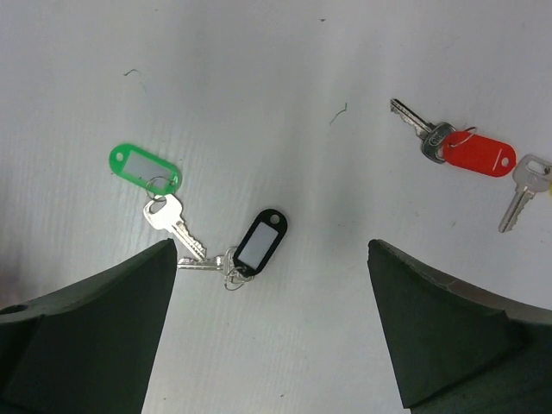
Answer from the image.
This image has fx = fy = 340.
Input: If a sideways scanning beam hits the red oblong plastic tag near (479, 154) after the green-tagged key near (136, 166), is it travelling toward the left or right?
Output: right
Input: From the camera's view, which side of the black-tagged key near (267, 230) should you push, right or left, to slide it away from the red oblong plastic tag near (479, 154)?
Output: right
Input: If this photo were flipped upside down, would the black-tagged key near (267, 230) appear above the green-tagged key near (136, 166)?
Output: yes
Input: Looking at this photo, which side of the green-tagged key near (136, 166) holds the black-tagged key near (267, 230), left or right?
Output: right
